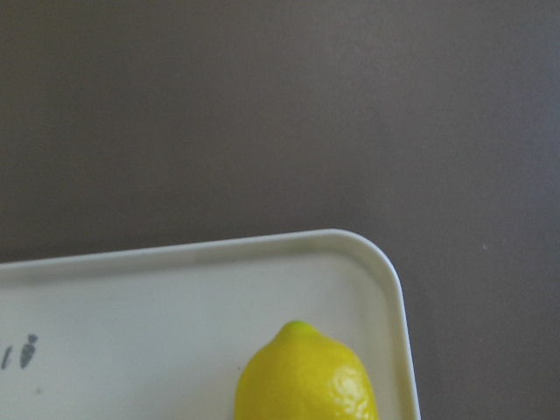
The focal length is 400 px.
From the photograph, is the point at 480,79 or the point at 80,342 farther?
the point at 480,79

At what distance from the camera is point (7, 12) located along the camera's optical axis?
0.846ft

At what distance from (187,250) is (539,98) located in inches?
8.70

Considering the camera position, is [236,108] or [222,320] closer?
[222,320]

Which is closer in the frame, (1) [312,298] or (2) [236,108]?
(1) [312,298]

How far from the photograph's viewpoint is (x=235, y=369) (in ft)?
0.697

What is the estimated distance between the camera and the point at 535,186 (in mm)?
226

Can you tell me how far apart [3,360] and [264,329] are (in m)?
0.142

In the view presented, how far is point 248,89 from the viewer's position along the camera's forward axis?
0.243 m

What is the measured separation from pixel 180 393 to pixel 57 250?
0.105 meters

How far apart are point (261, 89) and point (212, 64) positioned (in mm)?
35

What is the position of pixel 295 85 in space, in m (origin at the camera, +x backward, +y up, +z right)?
(-0.242, 0.074, 0.009)

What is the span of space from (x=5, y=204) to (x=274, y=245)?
15.9 cm

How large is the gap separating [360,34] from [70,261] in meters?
0.216

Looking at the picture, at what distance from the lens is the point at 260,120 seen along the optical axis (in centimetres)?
23.9

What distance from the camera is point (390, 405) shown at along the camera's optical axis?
0.675 ft

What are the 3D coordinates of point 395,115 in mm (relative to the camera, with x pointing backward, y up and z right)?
(-237, 54, 67)

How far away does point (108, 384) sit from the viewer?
0.213 metres

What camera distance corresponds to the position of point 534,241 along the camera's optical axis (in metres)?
0.221

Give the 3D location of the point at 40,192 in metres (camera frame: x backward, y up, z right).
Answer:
(-0.235, 0.009, -0.140)

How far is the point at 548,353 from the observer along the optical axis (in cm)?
21.0
